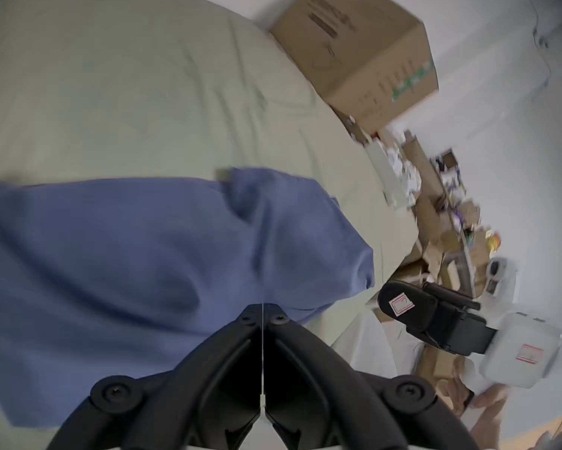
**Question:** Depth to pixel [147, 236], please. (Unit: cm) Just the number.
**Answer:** 14.4

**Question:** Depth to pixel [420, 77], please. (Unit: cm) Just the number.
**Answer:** 65.0

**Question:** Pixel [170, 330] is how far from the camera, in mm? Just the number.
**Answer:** 131

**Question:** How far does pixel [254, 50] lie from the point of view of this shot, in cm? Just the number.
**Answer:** 47.7

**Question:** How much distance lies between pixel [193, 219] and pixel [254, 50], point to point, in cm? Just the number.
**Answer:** 58.5

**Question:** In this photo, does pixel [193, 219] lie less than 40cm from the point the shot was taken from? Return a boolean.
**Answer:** True

